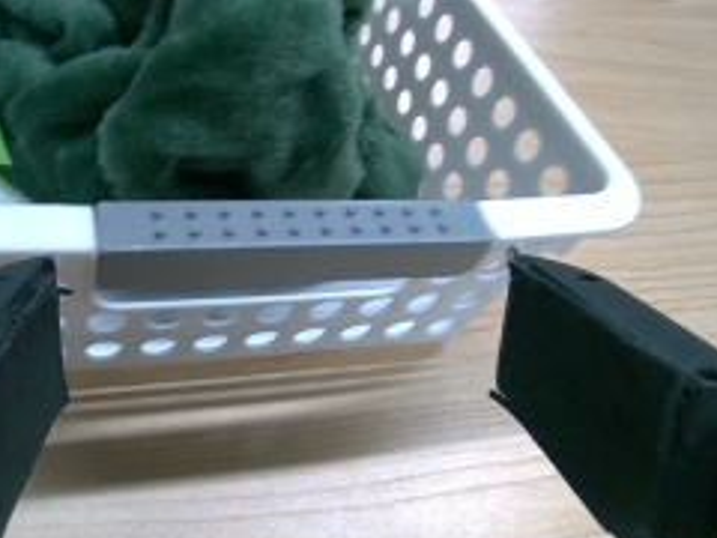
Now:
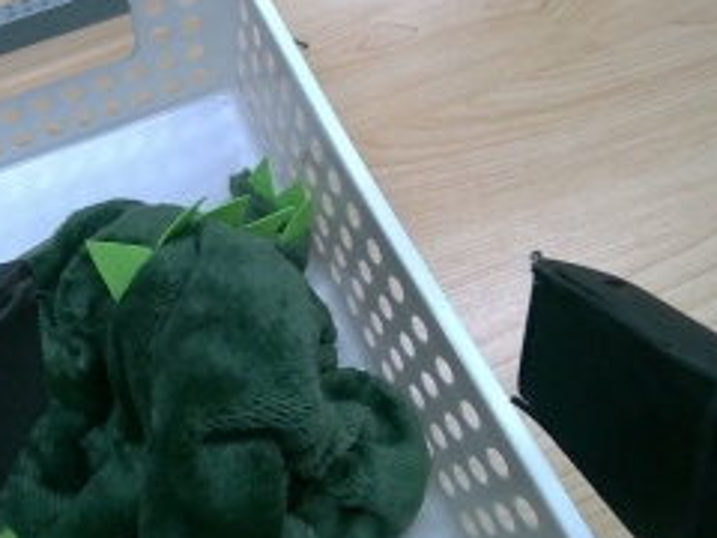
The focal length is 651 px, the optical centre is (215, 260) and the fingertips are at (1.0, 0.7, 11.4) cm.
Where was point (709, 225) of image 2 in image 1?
[670, 157]
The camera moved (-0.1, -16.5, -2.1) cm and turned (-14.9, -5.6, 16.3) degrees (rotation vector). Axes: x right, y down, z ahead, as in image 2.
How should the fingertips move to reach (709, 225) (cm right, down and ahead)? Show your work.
Match in image 1: (670, 157)
Lens distortion: small
With the camera's turn undone = (670, 157) rotated by (14.9, 5.6, -16.3) degrees = (748, -208)
Parallax in y = -208 − 225 = -433 px
Pixels from centre = -208 − 260 = -468 px
Depth = (focal length × move down − pixels from centre × move ahead) / parallax = (651 × (-16.5) − (-468) × (-2.1)) / (-433) = (-10741.5 − 982.8) / (-433) = -11724.3 / (-433) = 27.1 cm
Right of the camera ≈ 20.8 cm
Down from the camera ≈ -1.5 cm
Offset = (right, down, depth) − fingertips = (20.8, -1.5, 27.1) − (1.0, 0.7, 11.4) = (19.8, -2.2, 15.7) cm
Between the fingers? no
